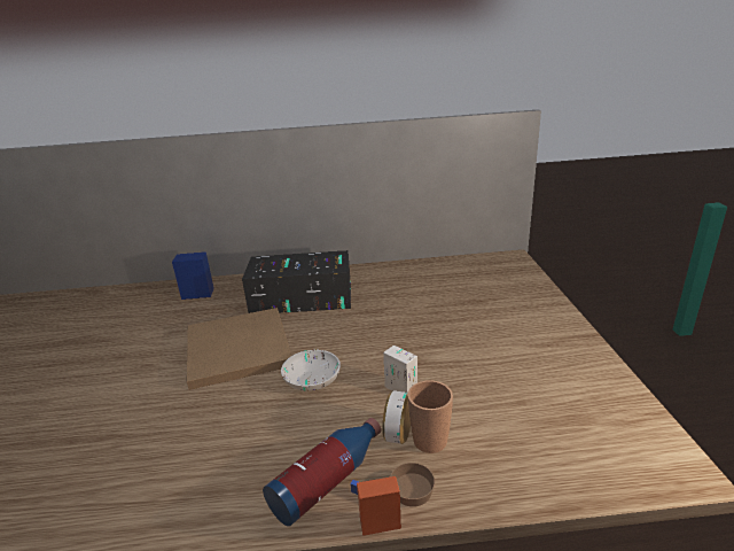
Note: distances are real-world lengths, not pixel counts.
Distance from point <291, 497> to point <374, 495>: 12.0 cm
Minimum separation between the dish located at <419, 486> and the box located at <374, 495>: 1.2 cm
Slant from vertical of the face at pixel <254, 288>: 0°
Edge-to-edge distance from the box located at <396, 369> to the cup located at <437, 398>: 7.4 cm
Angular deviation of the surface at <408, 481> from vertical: 90°
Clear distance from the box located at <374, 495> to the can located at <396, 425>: 11.0 cm
